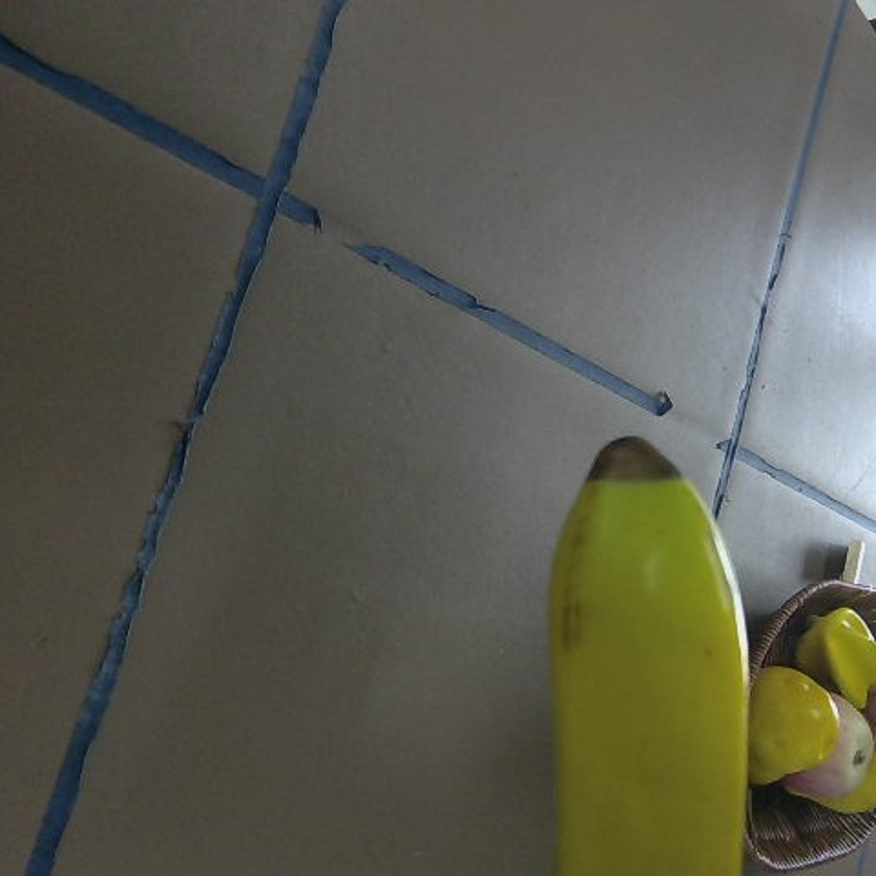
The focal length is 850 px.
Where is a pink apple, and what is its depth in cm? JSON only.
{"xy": [840, 774], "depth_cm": 63.9}
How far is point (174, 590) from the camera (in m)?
0.360
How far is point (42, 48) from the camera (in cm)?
31.1
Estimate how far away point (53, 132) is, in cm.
31.5
